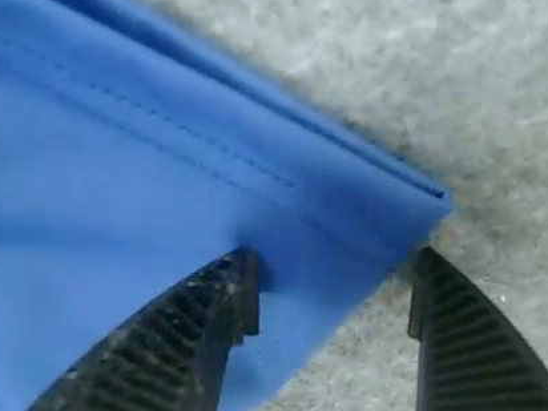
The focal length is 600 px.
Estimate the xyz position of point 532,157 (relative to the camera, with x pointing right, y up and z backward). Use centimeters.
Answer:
(4.5, 0.8, -10.3)

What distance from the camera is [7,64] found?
10.4 cm

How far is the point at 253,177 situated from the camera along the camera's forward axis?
0.371ft

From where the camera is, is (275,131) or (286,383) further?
(286,383)

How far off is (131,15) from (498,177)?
0.068 metres

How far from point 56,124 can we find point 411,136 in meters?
0.063

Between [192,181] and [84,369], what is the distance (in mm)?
38

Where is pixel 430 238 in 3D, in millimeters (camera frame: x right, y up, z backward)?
(30, -6, -116)

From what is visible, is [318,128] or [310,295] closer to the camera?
[318,128]

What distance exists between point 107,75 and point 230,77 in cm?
2.1

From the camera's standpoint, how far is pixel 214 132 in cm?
10.8

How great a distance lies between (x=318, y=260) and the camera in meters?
0.122

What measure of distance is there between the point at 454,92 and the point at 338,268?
4.3cm

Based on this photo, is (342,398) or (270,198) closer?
(270,198)

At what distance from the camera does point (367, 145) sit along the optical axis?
10.5 centimetres

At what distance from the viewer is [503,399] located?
87 millimetres

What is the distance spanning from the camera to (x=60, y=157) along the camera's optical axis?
11.4cm

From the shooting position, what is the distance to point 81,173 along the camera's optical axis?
0.116m

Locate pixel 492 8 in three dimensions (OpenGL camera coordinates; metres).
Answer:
(0.033, 0.030, -0.089)

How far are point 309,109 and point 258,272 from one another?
3.9 centimetres

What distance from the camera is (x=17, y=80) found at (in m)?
0.105
